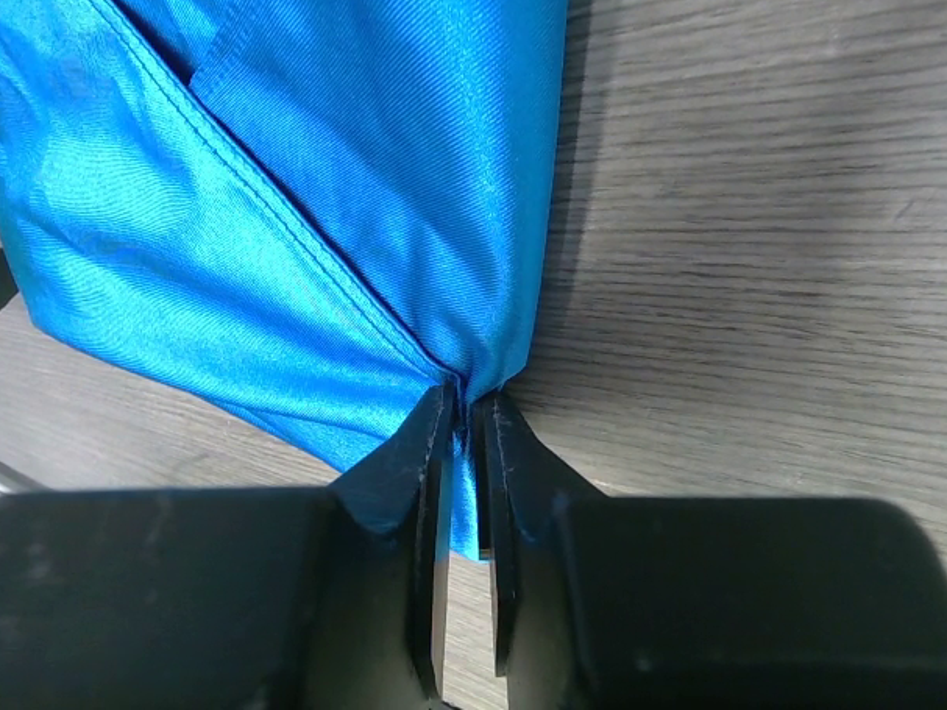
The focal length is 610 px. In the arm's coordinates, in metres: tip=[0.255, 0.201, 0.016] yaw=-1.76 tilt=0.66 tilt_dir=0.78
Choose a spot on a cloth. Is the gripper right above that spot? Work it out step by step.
Cloth: pixel (266, 175)
Where the gripper would land: (476, 402)
Error right in the picture ≈ -0.058 m
Error up in the picture ≈ 0.049 m
Picture right, in the arm's axes = (cos(yaw), sin(yaw)) = (cos(-1.76), sin(-1.76)) = (-0.188, -0.982)
Picture up, in the arm's axes = (-sin(yaw), cos(yaw)) = (0.982, -0.188)
Move = error right * picture right + error up * picture up = -0.058 * (-0.188, -0.982) + 0.049 * (0.982, -0.188) = (0.059, 0.048) m
Target = tip + move = (0.255, 0.201) + (0.059, 0.048) = (0.314, 0.249) m
Distance to move = sqrt(0.059^2 + 0.048^2) = 0.076 m
Lined up (within 0.02 m)? 0.076 >= 0.02, so no
